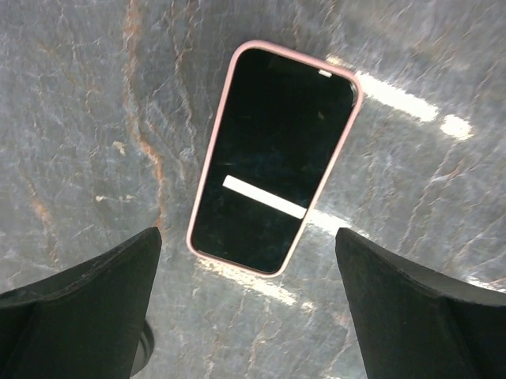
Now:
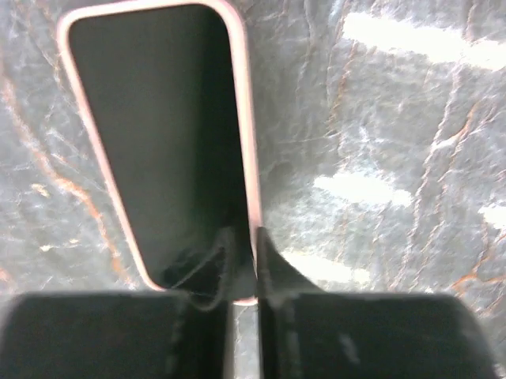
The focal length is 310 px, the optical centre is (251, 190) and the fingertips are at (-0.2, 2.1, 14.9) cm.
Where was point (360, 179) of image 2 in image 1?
[378, 192]
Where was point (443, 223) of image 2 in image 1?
[426, 236]
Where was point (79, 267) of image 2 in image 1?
[122, 221]
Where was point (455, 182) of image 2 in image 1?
[440, 207]
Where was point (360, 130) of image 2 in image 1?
[387, 157]
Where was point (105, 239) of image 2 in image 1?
[158, 200]
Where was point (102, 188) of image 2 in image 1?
[175, 157]
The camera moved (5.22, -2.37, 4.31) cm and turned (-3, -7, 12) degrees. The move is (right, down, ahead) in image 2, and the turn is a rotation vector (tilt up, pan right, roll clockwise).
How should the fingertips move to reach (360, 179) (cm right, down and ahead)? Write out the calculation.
Match in image 1: (378, 192)
Lens distortion: small
Corrected for the turn = (378, 192) rotated by (3, 7, -12) degrees = (421, 143)
Parallax in x = 421 - 360 = 61 px
Pixels from centre = 421 - 251 = 170 px
Depth = (focal length * move right - pixels from centre * move ahead) / parallax = (310 * 5.22 - 170 * 4.31) / 61 = (1618.2 - 732.7) / 61 = 885.5 / 61 = 14.5 cm
Right of the camera = (x - centre x) * depth / focal length = (360 - 251) * 14.5 / 310 = 5.1 cm
Down from the camera = (y - centre y) * depth / focal length = (179 - 190) * 14.5 / 310 = -0.5 cm
From the fingertips = (right, down, depth) - fingertips = (5.1, -0.5, 14.5) - (-0.2, 2.1, 14.9) = (5.3, -2.6, -0.4) cm
Is that point where the fingertips would close? no
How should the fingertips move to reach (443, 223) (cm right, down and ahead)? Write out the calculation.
Match in image 1: (426, 236)
Lens distortion: small
Corrected for the turn = (426, 236) rotated by (3, 7, -12) degrees = (484, 178)
Parallax in y = 178 - 223 = -45 px
Pixels from centre = 178 - 190 = -12 px
Depth = (focal length * move down - pixels from centre * move ahead) / parallax = (310 * (-2.37) - (-12) * 4.31) / (-45) = (-734.7 - (-51.72)) / (-45) = -682.98 / (-45) = 15.2 cm
Right of the camera = (x - centre x) * depth / focal length = (443 - 251) * 15.2 / 310 = 9.4 cm
Down from the camera = (y - centre y) * depth / focal length = (223 - 190) * 15.2 / 310 = 1.6 cm
From the fingertips = (right, down, depth) - fingertips = (9.4, 1.6, 15.2) - (-0.2, 2.1, 14.9) = (9.6, -0.5, 0.3) cm
Is that point where the fingertips would close? no
